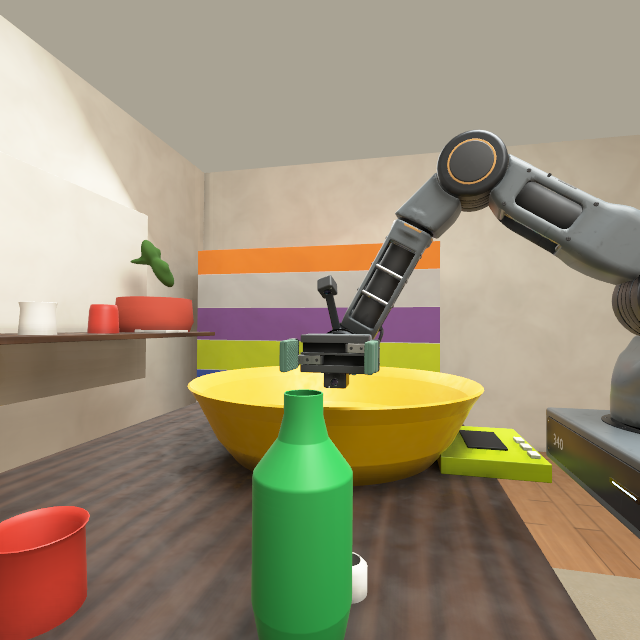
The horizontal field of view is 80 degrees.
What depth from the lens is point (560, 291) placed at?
10.411 feet

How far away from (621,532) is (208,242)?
3.788 metres

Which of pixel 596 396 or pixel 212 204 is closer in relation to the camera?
pixel 596 396

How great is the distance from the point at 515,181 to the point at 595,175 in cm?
343.2

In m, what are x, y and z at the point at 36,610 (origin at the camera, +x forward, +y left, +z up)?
(0.356, 0.265, -0.271)

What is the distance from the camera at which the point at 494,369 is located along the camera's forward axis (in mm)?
3271

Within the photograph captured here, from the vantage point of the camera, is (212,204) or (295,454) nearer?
(295,454)

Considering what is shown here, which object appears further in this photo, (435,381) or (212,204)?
(212,204)

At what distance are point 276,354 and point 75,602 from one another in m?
2.578

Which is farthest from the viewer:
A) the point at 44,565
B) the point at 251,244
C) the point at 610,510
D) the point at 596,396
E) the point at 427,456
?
the point at 251,244

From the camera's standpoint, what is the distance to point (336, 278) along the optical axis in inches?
113.05

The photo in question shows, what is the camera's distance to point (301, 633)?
29.8cm

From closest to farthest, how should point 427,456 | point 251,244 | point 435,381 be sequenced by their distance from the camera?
point 427,456 < point 435,381 < point 251,244

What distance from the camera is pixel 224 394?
101.3 centimetres

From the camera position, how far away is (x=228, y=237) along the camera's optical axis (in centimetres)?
382.8

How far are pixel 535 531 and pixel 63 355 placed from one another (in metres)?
2.389

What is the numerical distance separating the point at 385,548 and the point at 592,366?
3379 mm

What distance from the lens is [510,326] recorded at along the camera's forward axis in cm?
325.1

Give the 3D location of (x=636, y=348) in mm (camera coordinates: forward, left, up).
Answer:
(503, -419, -38)

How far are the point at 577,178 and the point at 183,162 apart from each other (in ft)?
11.273

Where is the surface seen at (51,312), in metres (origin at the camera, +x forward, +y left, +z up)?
(1.187, 0.837, 0.023)

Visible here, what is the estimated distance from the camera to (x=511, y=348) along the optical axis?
3.246 meters

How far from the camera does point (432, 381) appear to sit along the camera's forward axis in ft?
3.517
